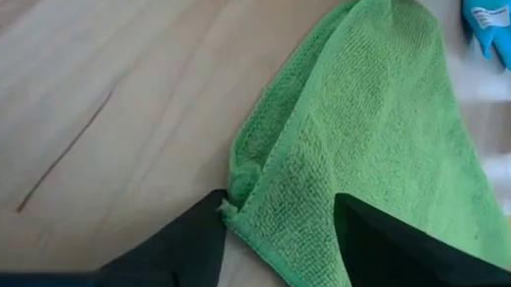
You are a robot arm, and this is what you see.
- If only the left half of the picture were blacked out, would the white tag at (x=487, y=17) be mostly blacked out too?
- no
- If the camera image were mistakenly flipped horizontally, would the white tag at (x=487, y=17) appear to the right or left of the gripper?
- left
